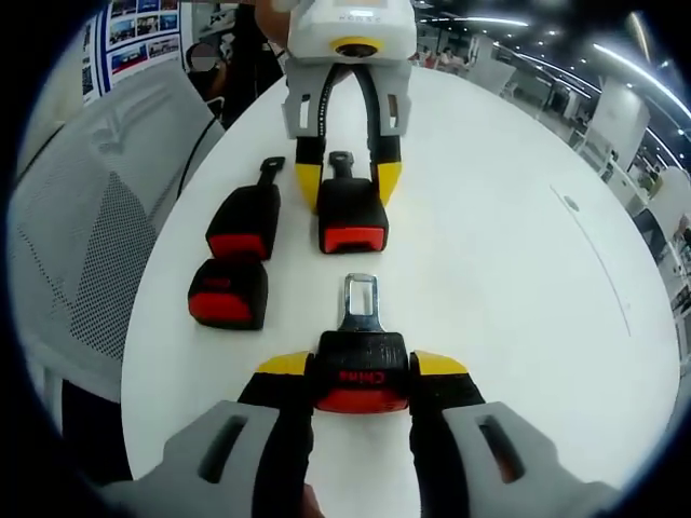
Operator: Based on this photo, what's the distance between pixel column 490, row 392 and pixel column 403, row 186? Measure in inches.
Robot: 8.6 in
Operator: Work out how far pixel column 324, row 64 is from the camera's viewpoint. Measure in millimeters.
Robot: 116 mm
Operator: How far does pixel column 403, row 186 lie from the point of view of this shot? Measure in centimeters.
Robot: 24.2 cm
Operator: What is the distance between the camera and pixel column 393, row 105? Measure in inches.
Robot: 5.8 in
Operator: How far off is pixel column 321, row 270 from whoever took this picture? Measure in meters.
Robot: 0.175 m
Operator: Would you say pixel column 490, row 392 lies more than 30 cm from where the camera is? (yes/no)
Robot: no
